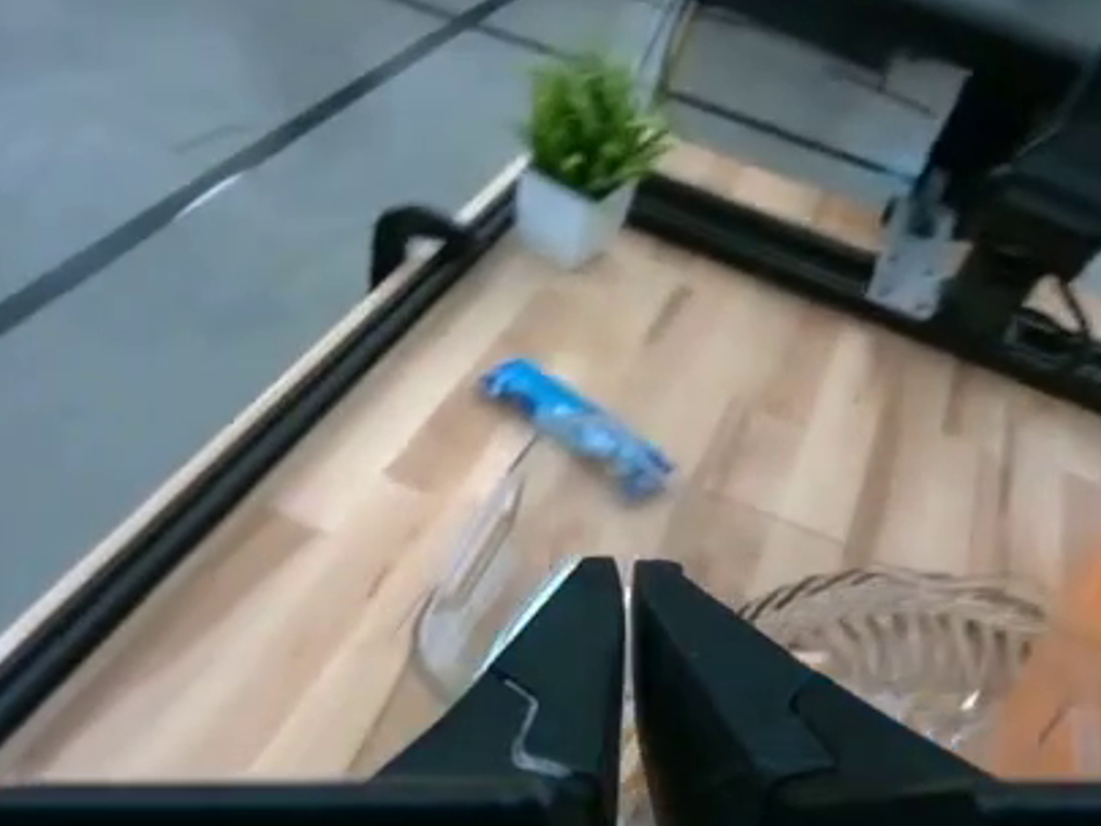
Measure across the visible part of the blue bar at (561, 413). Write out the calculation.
Physical span ≈ 13.1 cm
Edge pixels: (496, 366), (663, 487)
Apparent span = √((663 - 496)² + (487 - 366)²) = 206 px
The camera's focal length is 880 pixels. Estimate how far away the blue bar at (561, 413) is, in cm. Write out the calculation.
Depth = focal length · physical span / apparent span = 880 · 13.1 / 206 = 56.0 cm
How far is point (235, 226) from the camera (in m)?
2.006
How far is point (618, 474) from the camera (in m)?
0.532
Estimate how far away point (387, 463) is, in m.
0.518
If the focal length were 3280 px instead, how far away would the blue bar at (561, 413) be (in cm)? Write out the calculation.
Depth = focal length · physical span / apparent span = 3280 · 13.1 / 206 = 208.6 cm
